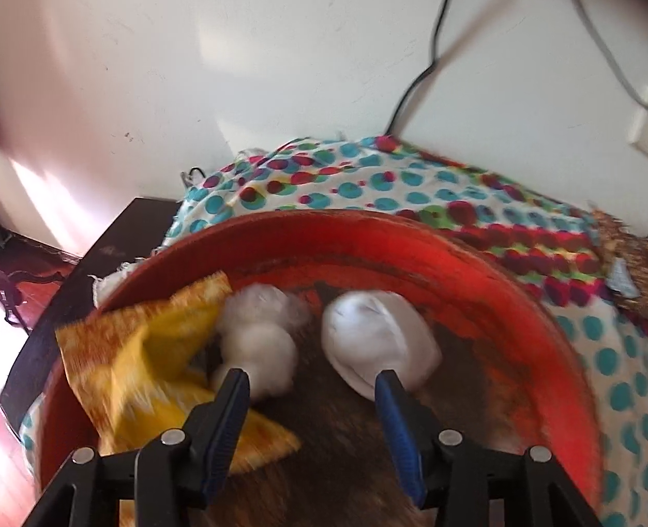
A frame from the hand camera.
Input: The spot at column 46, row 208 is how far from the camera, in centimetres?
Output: Looks like 77.3 centimetres.
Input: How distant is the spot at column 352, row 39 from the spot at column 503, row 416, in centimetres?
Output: 36.3 centimetres
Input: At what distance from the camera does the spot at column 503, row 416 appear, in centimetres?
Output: The spot at column 503, row 416 sits about 15.7 centimetres away.
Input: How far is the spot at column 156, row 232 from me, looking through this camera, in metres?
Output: Around 0.486 metres.
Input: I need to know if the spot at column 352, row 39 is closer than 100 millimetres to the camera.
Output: No.
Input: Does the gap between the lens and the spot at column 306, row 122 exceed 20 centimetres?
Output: Yes.
